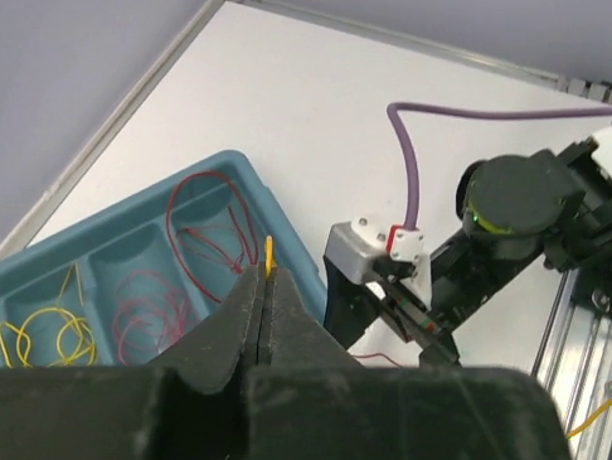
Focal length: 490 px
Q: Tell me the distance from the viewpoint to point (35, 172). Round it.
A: Roughly 75 cm from the viewpoint.
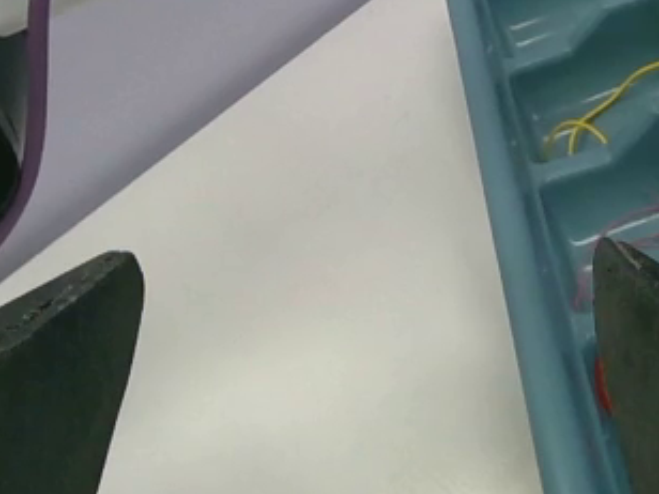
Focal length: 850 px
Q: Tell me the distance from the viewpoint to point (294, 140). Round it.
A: Roughly 74 cm from the viewpoint.
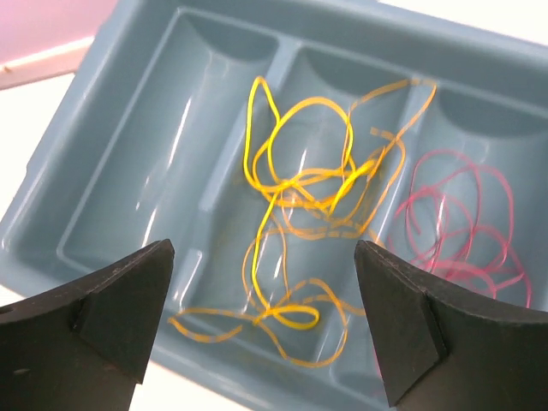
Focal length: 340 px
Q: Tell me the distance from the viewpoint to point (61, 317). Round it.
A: Roughly 7 cm from the viewpoint.
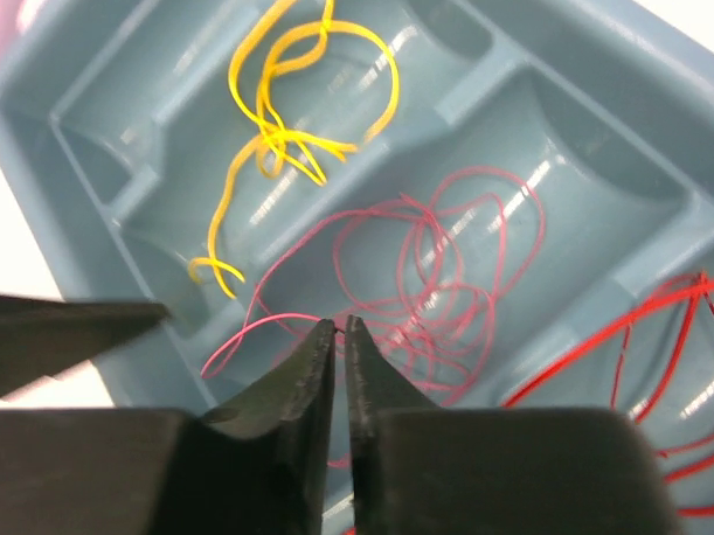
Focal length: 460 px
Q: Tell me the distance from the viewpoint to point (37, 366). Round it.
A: Roughly 18 cm from the viewpoint.
